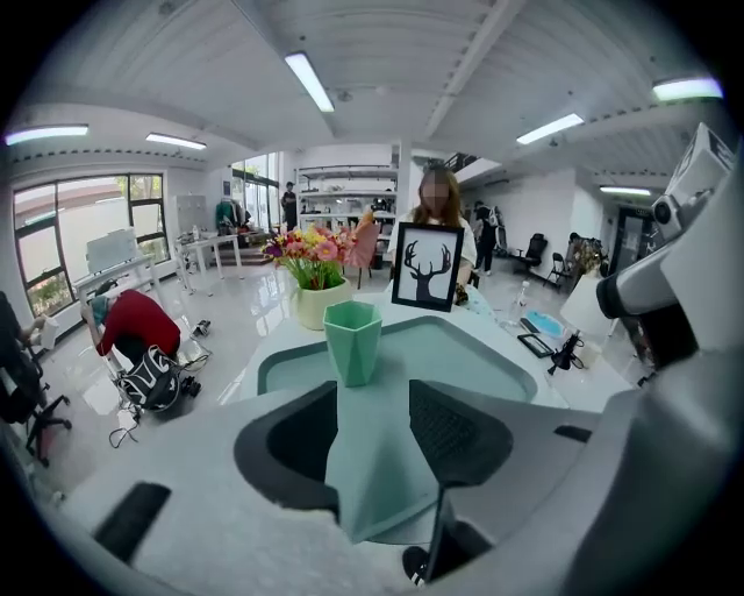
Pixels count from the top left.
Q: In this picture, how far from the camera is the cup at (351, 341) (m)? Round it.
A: Around 0.17 metres.
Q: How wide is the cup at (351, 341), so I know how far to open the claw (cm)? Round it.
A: Best guess: 5 centimetres.
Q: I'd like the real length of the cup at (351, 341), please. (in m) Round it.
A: Maybe 0.11 metres.
